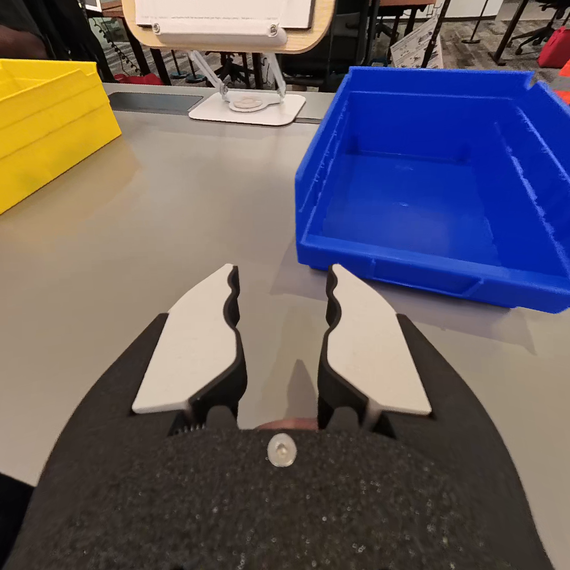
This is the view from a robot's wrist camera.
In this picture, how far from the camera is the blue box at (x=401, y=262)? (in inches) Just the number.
7.3
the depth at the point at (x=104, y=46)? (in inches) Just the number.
123.5
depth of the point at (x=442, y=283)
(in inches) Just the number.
7.5
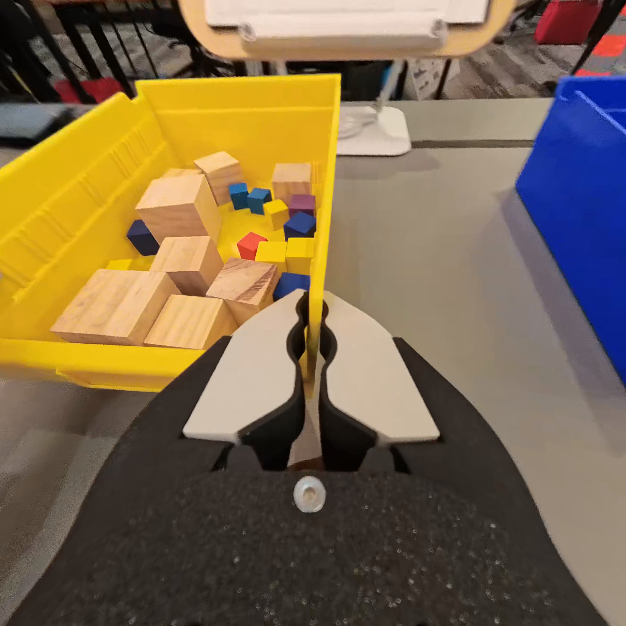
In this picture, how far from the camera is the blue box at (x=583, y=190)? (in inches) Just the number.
8.9
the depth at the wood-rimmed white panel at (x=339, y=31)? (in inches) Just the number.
10.3
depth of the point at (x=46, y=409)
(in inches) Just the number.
7.8
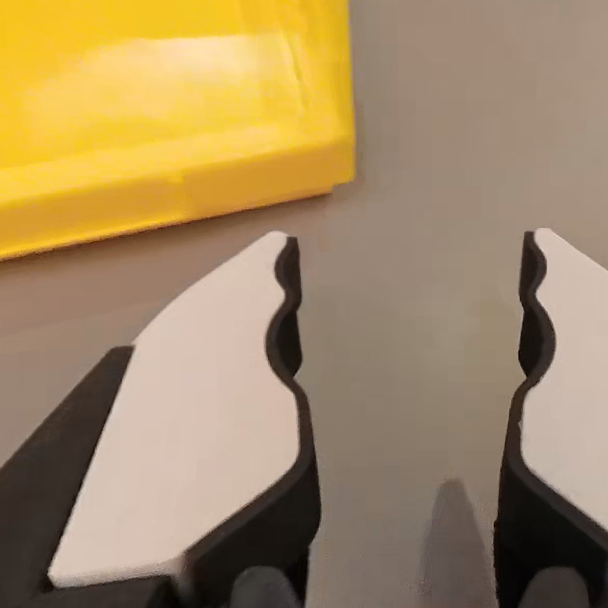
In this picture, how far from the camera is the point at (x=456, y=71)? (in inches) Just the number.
11.3
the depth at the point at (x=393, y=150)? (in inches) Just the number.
10.5
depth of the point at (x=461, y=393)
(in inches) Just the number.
8.0
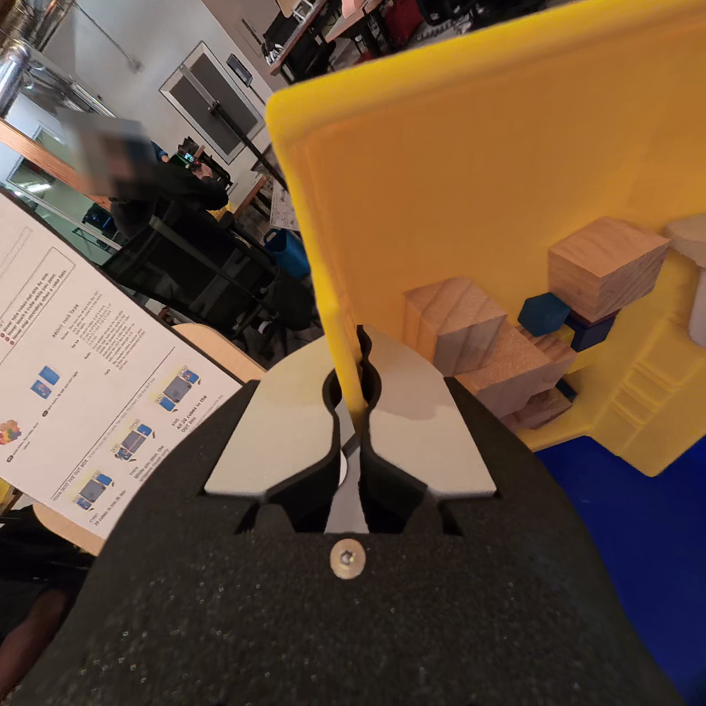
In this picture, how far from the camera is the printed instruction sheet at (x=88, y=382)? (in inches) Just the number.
13.5
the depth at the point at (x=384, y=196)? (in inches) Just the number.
5.4
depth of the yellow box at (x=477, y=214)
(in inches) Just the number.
6.1
